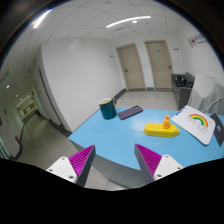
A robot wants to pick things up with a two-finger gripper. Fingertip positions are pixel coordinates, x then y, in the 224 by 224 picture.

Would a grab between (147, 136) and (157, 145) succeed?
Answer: No

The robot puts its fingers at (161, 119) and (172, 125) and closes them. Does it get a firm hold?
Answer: Yes

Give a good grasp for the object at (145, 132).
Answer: [[159, 120], [173, 122]]

